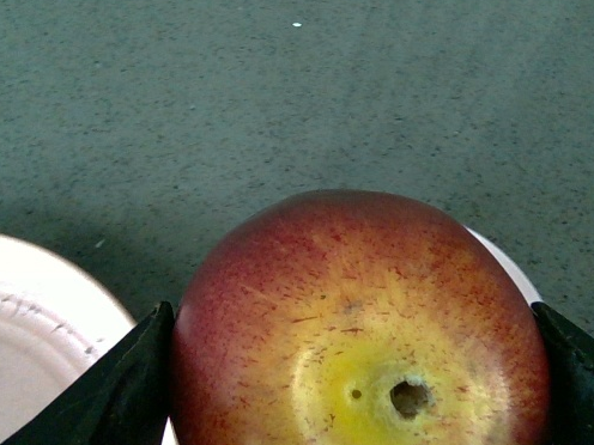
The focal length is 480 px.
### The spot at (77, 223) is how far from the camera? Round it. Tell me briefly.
The distance from the camera to the spot at (77, 223) is 10 inches.

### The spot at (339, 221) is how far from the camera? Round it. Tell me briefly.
The distance from the camera to the spot at (339, 221) is 3 inches.

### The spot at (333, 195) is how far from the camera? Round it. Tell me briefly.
The distance from the camera to the spot at (333, 195) is 4 inches.

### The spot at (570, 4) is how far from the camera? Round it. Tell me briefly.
The distance from the camera to the spot at (570, 4) is 16 inches.

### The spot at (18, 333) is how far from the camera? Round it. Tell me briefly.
The distance from the camera to the spot at (18, 333) is 8 inches.

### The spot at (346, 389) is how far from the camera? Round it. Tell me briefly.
The distance from the camera to the spot at (346, 389) is 3 inches.

